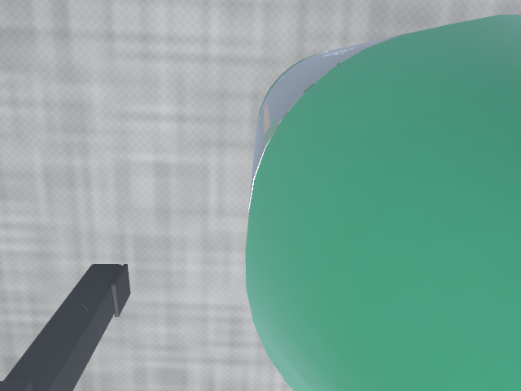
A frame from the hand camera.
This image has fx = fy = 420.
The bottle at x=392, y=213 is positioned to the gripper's right.
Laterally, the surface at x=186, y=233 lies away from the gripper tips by 2.7 centimetres left.
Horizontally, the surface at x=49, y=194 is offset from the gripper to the left.
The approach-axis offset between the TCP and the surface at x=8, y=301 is 1.3 centimetres.
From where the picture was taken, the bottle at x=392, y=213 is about 3.1 centimetres away.
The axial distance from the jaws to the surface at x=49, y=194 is 1.4 centimetres.
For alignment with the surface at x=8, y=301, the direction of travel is left.
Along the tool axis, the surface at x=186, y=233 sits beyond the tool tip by 1.3 centimetres.
